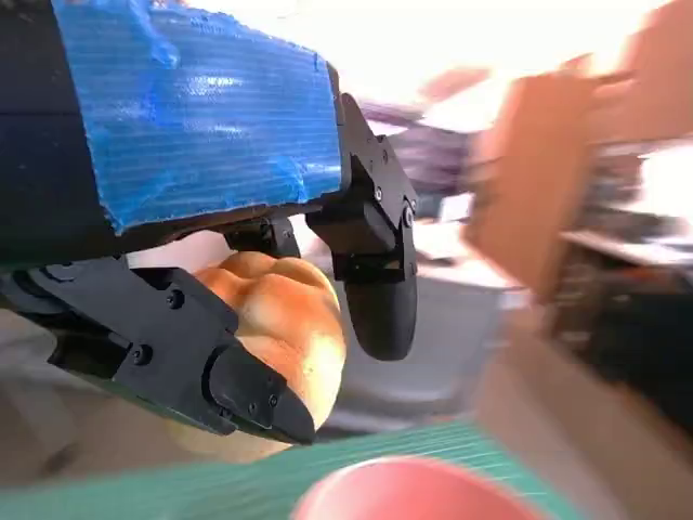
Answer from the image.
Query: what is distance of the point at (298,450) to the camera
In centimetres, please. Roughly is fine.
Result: 46 centimetres.
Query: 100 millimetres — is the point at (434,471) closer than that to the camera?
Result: No.
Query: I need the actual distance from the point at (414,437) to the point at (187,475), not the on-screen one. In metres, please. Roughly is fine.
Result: 0.28 metres.
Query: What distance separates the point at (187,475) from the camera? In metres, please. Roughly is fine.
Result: 0.40 metres.
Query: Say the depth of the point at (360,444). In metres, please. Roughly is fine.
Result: 0.50 metres.
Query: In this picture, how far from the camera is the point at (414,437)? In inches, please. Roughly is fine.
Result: 21 inches.
